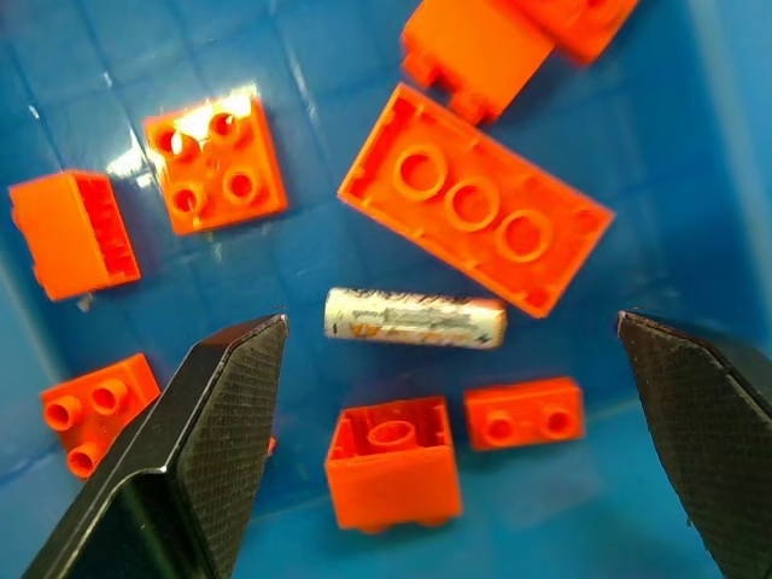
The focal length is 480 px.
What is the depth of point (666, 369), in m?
0.083
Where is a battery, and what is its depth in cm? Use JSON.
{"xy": [413, 319], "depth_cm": 12.6}
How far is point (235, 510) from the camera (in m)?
0.072
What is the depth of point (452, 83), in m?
0.121
